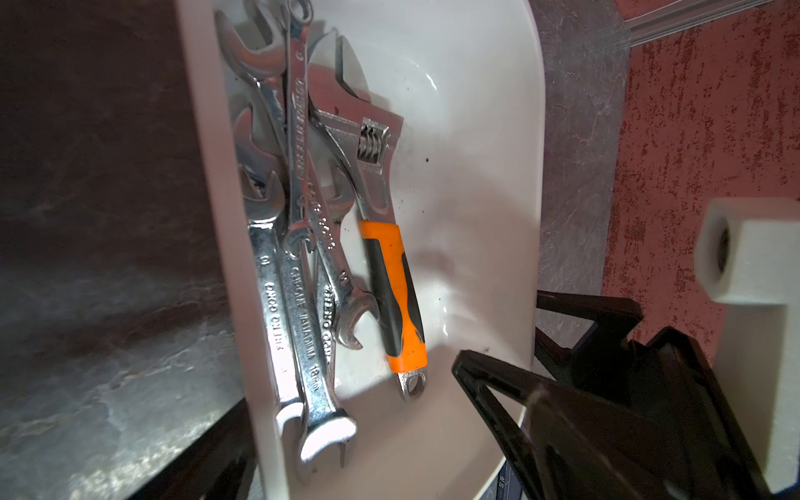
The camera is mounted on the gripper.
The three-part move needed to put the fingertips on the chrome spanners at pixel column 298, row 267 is forty-five millimetres left, twenty-two millimetres up and forty-nine millimetres forward.
